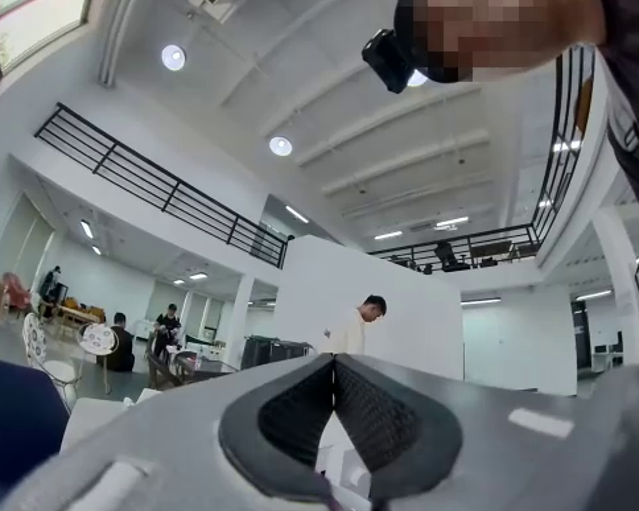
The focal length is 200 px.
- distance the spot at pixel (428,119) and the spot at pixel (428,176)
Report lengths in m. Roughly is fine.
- Approx. 1.6 meters.
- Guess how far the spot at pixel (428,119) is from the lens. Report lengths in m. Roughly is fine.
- Approx. 3.6 meters.
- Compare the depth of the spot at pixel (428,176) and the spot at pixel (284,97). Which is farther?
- The spot at pixel (428,176).
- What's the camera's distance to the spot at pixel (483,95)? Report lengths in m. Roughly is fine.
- Approx. 2.7 meters.
